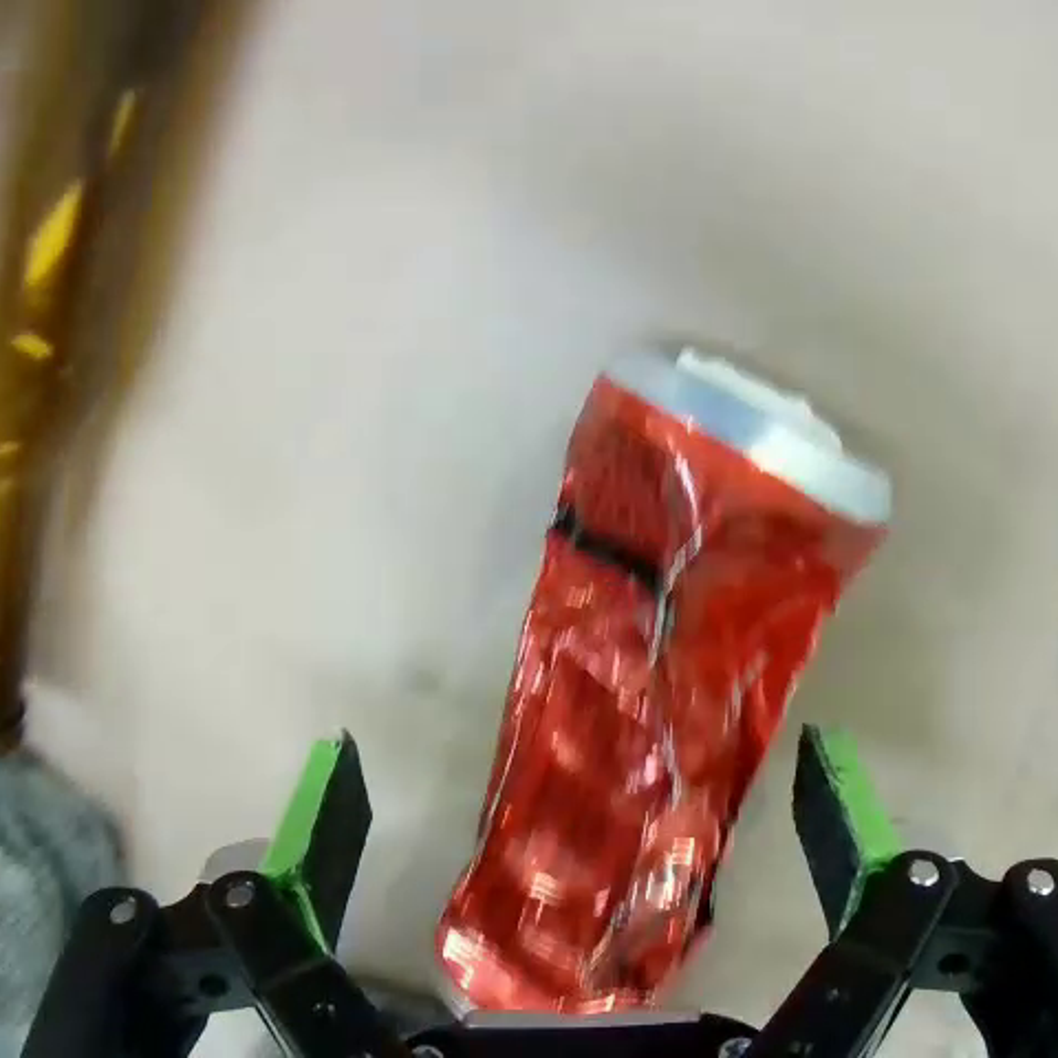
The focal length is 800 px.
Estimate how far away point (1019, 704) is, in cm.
15.9
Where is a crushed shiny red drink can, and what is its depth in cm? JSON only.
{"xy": [657, 686], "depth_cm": 11.9}
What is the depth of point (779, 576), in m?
0.11
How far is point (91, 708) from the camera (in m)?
0.18
